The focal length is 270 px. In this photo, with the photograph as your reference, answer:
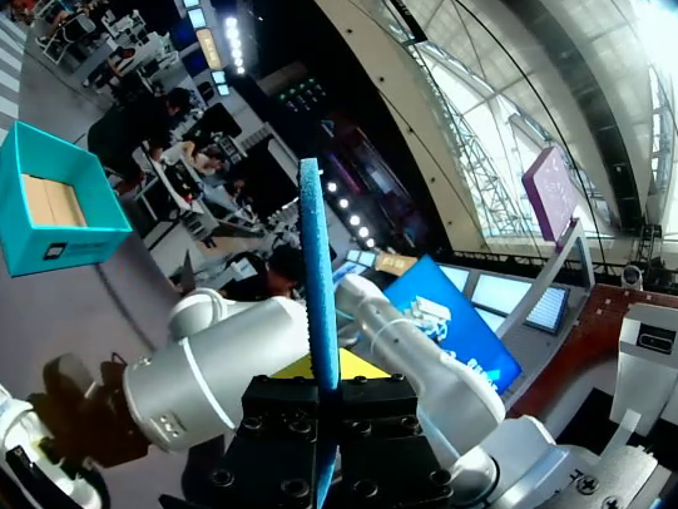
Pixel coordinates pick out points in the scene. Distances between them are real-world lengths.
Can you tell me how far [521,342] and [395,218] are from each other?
14.677 feet

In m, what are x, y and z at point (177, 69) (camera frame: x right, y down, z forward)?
(-3.290, -3.764, 3.665)

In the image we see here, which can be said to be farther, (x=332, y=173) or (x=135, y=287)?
(x=332, y=173)

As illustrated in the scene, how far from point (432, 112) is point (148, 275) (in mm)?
6302

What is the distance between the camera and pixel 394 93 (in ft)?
16.41

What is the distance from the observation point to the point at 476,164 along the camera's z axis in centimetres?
477.0

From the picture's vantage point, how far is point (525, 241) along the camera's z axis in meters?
4.14

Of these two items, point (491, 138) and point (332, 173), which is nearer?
point (491, 138)

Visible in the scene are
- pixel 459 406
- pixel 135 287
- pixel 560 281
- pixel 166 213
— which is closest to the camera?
pixel 459 406

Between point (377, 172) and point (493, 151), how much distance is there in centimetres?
268.8

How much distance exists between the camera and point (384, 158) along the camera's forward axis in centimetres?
576.0

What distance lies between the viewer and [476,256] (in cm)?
525.7

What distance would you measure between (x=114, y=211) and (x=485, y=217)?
6.00 m

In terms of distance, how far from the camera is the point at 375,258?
6.12m

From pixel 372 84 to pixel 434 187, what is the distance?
9.084 feet

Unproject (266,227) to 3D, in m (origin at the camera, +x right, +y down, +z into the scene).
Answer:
(-1.357, -0.500, 4.812)

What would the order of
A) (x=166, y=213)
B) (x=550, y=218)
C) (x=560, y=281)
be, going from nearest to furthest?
1. (x=550, y=218)
2. (x=166, y=213)
3. (x=560, y=281)

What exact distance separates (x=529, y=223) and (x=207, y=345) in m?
5.26

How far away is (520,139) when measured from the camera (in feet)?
11.93

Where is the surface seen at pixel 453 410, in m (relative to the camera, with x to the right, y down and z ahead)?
(0.140, 0.192, 0.263)

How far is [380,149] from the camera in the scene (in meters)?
5.70

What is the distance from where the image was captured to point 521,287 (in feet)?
9.02

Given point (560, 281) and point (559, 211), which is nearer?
point (559, 211)
